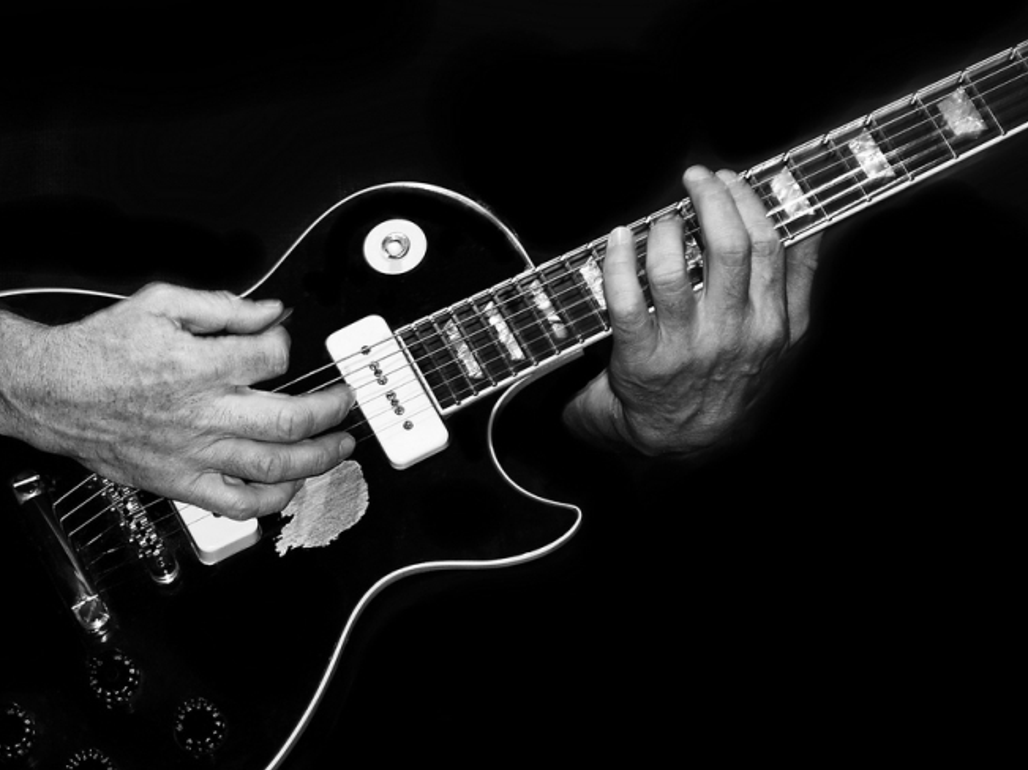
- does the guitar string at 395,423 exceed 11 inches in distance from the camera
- yes
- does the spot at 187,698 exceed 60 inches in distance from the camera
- no
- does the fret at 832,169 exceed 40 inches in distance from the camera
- no
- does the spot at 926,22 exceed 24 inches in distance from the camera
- yes
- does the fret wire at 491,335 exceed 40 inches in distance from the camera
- no
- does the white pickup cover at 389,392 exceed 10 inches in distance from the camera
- yes
